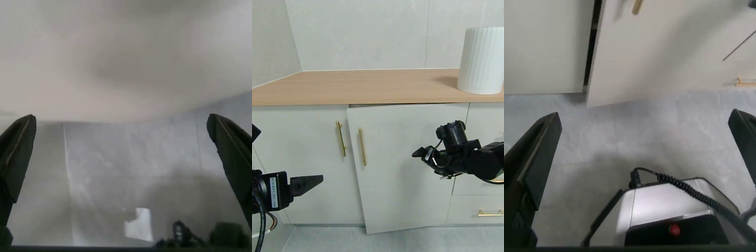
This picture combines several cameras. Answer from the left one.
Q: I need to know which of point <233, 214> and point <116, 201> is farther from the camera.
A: point <116, 201>
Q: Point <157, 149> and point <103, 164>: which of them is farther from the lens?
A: point <103, 164>
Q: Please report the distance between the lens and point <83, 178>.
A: 972 millimeters
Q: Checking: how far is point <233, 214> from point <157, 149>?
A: 282 millimeters
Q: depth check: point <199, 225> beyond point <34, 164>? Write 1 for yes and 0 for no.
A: 0
